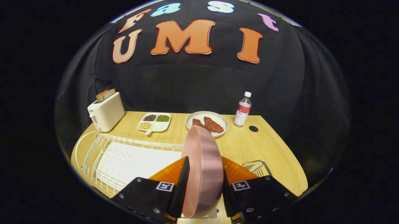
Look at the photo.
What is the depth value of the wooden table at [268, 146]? Approx. 0.347 m
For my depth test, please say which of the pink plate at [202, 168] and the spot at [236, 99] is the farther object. The spot at [236, 99]
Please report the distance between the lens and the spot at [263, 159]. Approx. 0.286 m
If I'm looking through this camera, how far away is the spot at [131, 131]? Approx. 0.372 m
